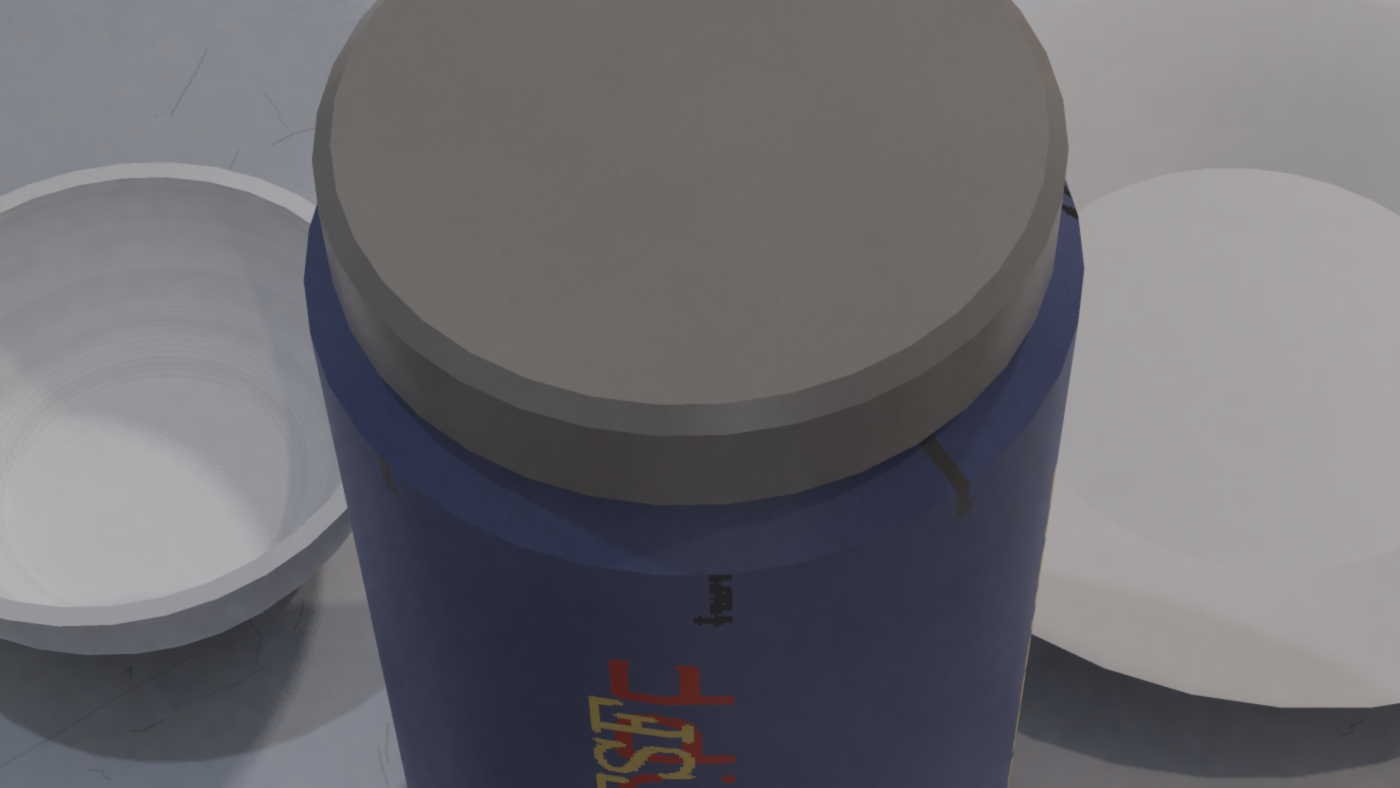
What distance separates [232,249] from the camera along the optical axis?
42.1 cm

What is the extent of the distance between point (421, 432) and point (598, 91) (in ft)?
0.123

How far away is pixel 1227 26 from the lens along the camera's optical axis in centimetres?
45.3

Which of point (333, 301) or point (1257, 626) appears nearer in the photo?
point (333, 301)

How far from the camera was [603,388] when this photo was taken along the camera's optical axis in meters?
0.247

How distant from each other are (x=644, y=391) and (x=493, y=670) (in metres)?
0.050

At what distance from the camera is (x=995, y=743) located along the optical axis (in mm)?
324

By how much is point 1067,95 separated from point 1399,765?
12.4 cm

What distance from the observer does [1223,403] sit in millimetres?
420

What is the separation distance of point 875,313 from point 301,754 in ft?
0.553

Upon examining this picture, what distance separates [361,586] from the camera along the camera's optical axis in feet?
1.340

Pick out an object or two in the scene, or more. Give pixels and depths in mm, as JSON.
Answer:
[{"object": "bowl", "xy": [157, 408], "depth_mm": 423}]

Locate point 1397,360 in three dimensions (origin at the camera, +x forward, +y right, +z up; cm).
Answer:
(42.5, 10.8, 0.5)

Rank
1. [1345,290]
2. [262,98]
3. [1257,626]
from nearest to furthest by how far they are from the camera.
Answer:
[1257,626]
[1345,290]
[262,98]

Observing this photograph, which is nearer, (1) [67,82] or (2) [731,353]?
(2) [731,353]

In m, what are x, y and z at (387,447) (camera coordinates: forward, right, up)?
(0.267, -0.030, -0.005)

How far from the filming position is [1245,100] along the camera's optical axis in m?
0.450

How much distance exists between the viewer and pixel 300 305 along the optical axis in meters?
0.419
